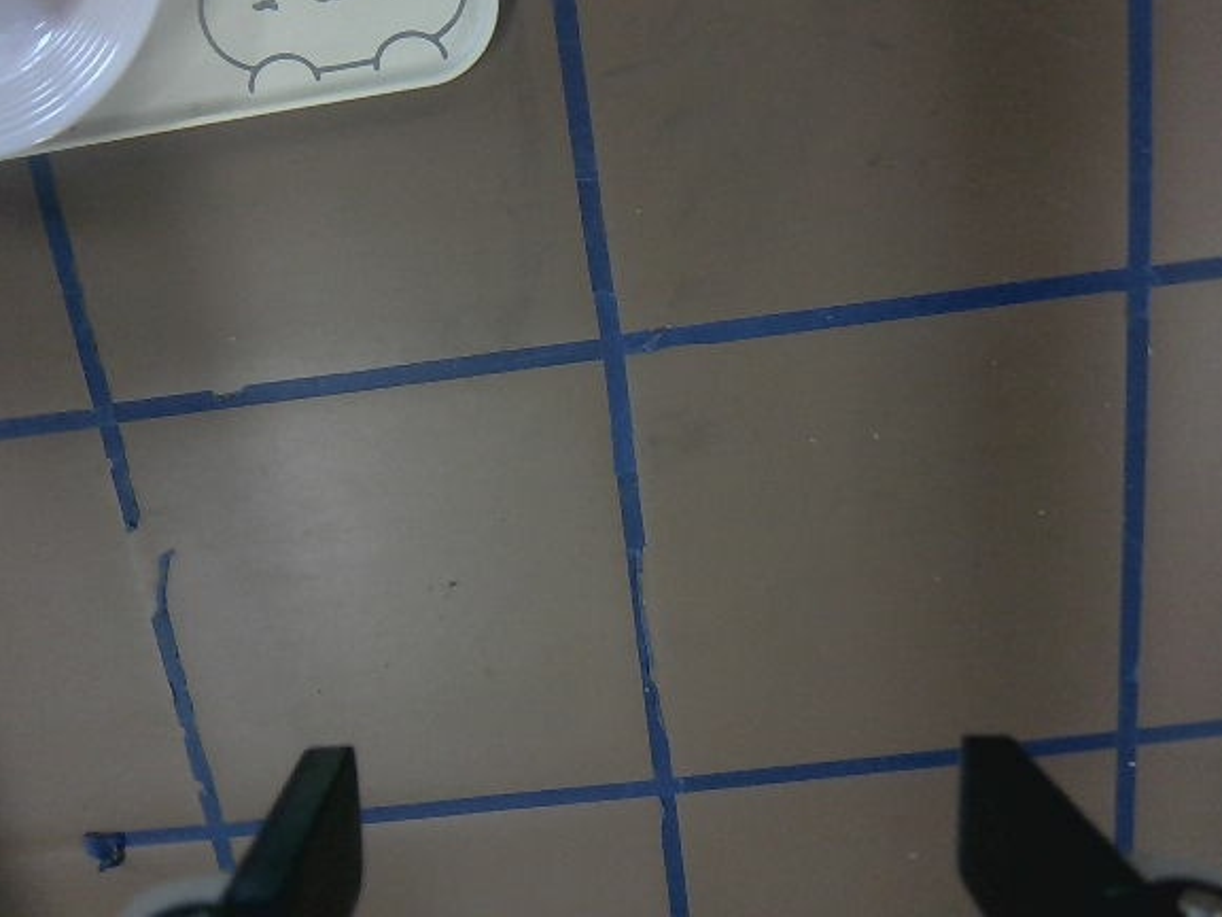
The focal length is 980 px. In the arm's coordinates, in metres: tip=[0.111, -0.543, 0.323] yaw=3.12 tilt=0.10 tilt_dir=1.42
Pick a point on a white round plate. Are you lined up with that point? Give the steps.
White round plate: pixel (26, 13)
Going straight down, the gripper lands at: (614, 397)
Offset right in the picture ~ -0.259 m
Offset up in the picture ~ 0.179 m
Picture right, in the arm's axes = (cos(yaw), sin(yaw)) = (cos(3.12), sin(3.12)) = (-1.000, 0.022)
Picture up, in the arm's axes = (-sin(yaw), cos(yaw)) = (-0.022, -1.000)
Move = offset right * picture right + offset up * picture up = -0.259 * (-1.000, 0.022) + 0.179 * (-0.022, -1.000) = (0.255, -0.185) m
Target = tip + move = (0.111, -0.543) + (0.255, -0.185) = (0.366, -0.728) m
Distance to move = sqrt(0.255**2 + (-0.185)**2) = 0.315 m
Lined up (within 0.02 m)? 0.315 >= 0.02, so no
